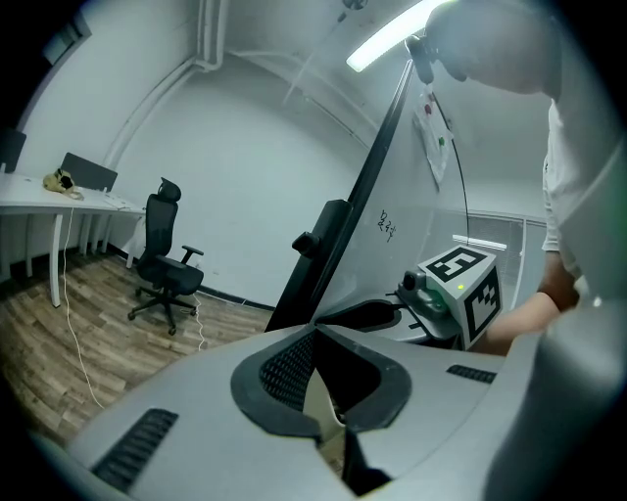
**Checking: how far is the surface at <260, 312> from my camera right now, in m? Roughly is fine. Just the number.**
2.13

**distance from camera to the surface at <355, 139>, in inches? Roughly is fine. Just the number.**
92

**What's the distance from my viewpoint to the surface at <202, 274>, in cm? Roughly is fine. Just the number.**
133

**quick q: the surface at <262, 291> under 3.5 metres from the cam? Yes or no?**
Yes.

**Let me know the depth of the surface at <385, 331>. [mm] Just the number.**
115

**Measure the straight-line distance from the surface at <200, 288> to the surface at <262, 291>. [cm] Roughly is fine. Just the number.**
91

